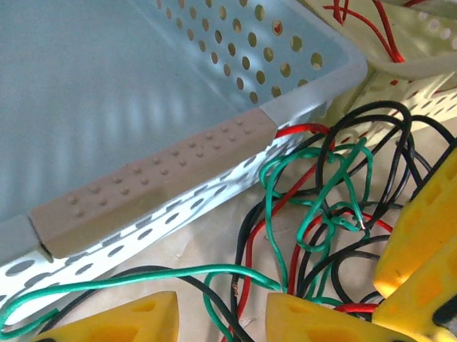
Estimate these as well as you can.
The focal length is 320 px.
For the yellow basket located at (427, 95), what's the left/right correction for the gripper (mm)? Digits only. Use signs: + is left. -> -119
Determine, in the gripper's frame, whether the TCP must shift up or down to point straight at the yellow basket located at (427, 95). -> up
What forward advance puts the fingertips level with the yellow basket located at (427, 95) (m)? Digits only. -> 0.118
